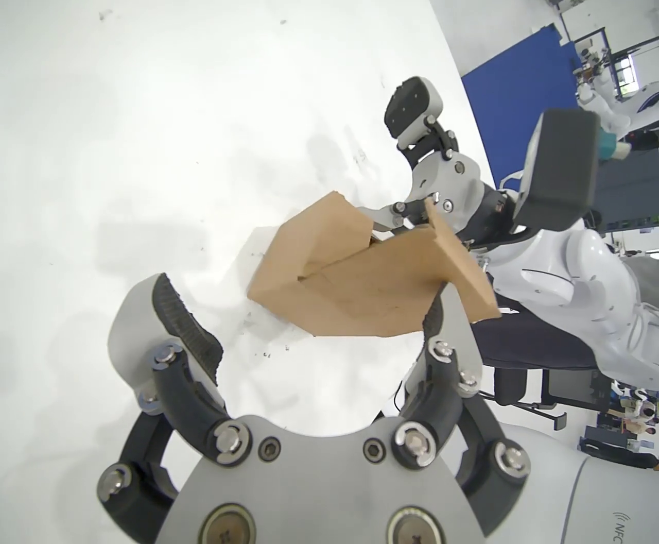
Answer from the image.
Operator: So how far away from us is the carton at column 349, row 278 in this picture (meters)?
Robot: 0.14 meters
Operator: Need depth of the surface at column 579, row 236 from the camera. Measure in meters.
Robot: 0.22 meters
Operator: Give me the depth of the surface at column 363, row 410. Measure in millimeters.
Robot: 289 millimeters
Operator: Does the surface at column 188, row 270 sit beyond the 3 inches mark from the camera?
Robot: Yes
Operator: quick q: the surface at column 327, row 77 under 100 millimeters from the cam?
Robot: No
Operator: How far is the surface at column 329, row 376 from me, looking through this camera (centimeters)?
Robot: 26 centimeters
